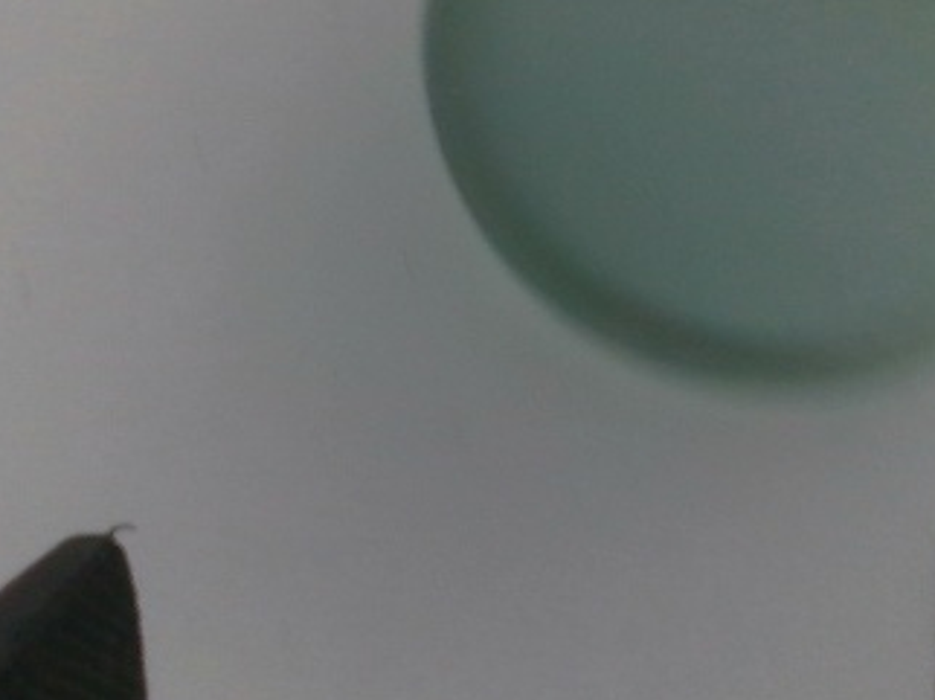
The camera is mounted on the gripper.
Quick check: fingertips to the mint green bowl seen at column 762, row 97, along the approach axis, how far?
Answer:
276mm.
